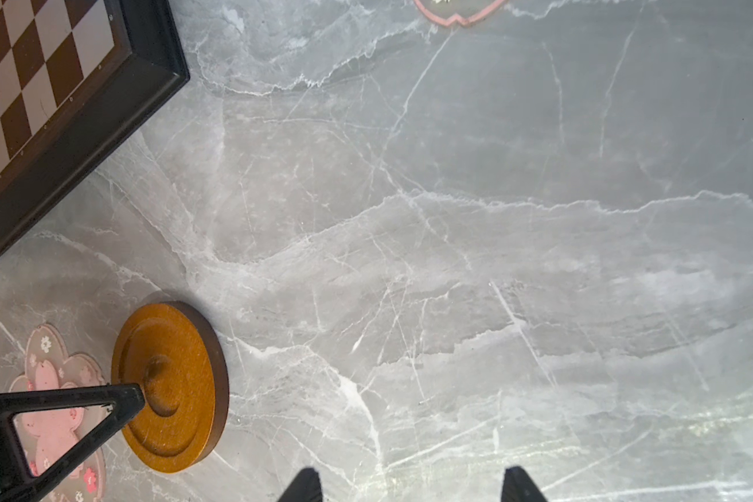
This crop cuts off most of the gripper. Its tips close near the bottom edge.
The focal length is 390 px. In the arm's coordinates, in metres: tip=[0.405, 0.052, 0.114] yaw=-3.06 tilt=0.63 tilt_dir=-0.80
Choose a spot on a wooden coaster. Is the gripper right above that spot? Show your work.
Wooden coaster: pixel (169, 357)
Spot straight below the gripper: (494, 380)
Gap right in the image: about -0.219 m
Gap up in the image: about -0.006 m (measured parallel to the ground, though from here the point appears above the landing spot)
Image right, in the arm's axes = (cos(yaw), sin(yaw)) = (cos(-3.06), sin(-3.06)) = (-0.997, -0.082)
Image up, in the arm's axes = (-sin(yaw), cos(yaw)) = (0.082, -0.997)
Move = gap right * image right + gap up * image up = -0.219 * (-0.997, -0.082) + (-0.006) * (0.082, -0.997) = (0.218, 0.024) m
New position = tip + move = (0.405, 0.052) + (0.218, 0.024) = (0.623, 0.076) m
Distance to move = sqrt(0.218^2 + 0.024^2) = 0.219 m
Lined up (within 0.02 m)? 0.219 >= 0.02, so no
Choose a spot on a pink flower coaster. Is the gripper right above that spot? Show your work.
Pink flower coaster: pixel (54, 429)
Spot straight below the gripper: (494, 380)
Gap right in the image: about -0.383 m
Gap up in the image: about -0.081 m
Image right, in the arm's axes = (cos(yaw), sin(yaw)) = (cos(-3.06), sin(-3.06)) = (-0.997, -0.082)
Image up, in the arm's axes = (-sin(yaw), cos(yaw)) = (0.082, -0.997)
Move = gap right * image right + gap up * image up = -0.383 * (-0.997, -0.082) + (-0.081) * (0.082, -0.997) = (0.375, 0.112) m
New position = tip + move = (0.405, 0.052) + (0.375, 0.112) = (0.780, 0.164) m
Distance to move = sqrt(0.375^2 + 0.112^2) = 0.391 m
Lined up (within 0.02 m)? 0.391 >= 0.02, so no
